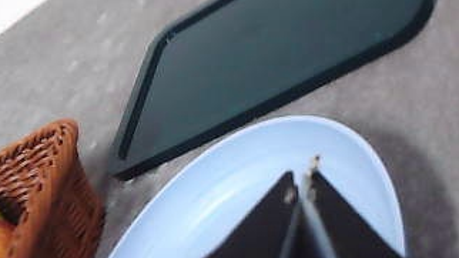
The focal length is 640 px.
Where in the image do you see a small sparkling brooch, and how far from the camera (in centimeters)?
This photo doesn't show any small sparkling brooch.

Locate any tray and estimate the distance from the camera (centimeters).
x=284, y=29, 42.5 cm

